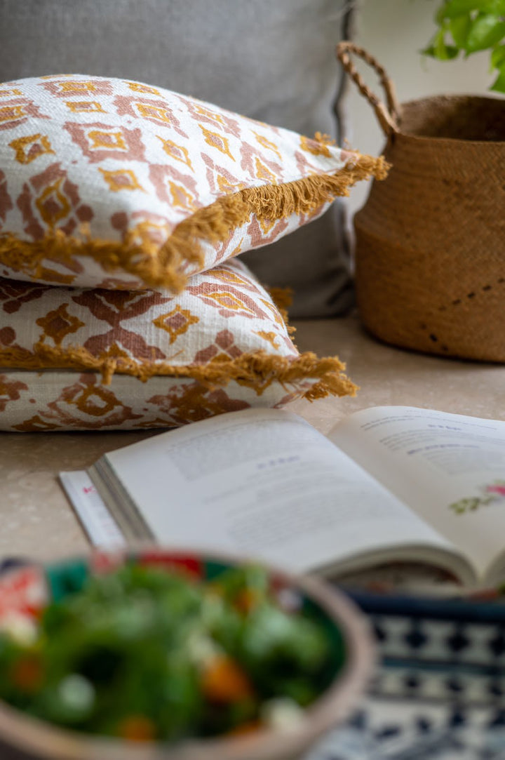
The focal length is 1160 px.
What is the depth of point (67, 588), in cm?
63.4
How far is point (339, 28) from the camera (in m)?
1.313
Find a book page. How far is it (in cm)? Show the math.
Position in the image: (264, 492)
Edges: (106, 458), (449, 547)
Span in pixels = √((449 − 106)² + (547 − 458)²) = 354 px
True span ≈ 24.7 cm
Distance from the camera = focal length × true span / span in pixels = 1160 × 24.7 / 354 = 80.9 cm
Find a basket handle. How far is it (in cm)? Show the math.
Position in the image: (386, 82)
Edges: (344, 41), (398, 130)
Span in pixels = √((398 − 344)² + (130 − 41)²) = 104 px
True span ≈ 11.3 cm
Distance from the camera = focal length × true span / span in pixels = 1160 × 11.3 / 104 = 126.0 cm
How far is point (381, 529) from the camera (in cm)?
75.1
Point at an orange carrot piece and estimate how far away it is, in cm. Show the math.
Position in the image: (225, 681)
Edges: (205, 668), (250, 696)
Span in pixels = √((250 − 205)² + (696 − 668)²) = 53 px
True span ≈ 2.6 cm
Distance from the camera = focal length × true span / span in pixels = 1160 × 2.6 / 53 = 56.9 cm
